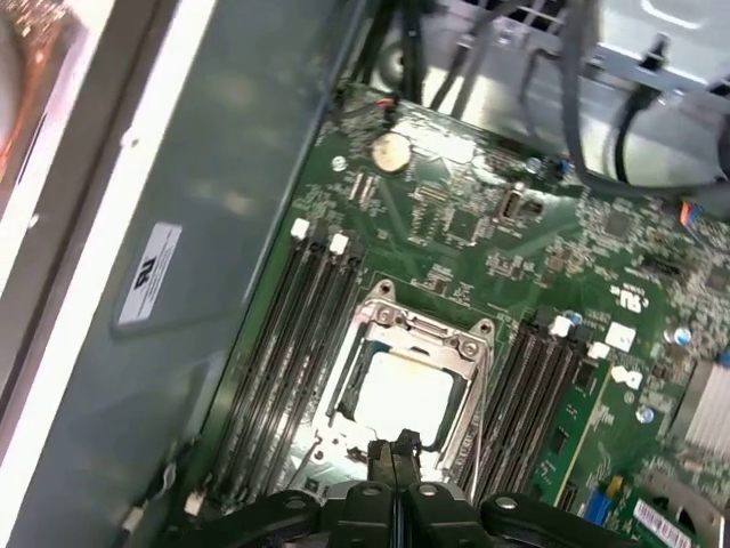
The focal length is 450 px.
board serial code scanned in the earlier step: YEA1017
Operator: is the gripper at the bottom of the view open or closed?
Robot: the gripper's tips look closed together.
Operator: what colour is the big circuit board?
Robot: the circuit board is green.
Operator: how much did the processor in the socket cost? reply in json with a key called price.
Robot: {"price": "can't tell from the photo"}
Operator: If I'm looking through this camera, how far away is the spot at (x=486, y=207)? (Unit: centimeters)
Robot: 23.7
Operator: Estimate the distance that separates the metal socket bracket @ (x=376, y=308) and the spot at (x=714, y=307). (Unit: centimeters)
Robot: 17.5
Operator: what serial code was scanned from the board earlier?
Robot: it was YEA1017
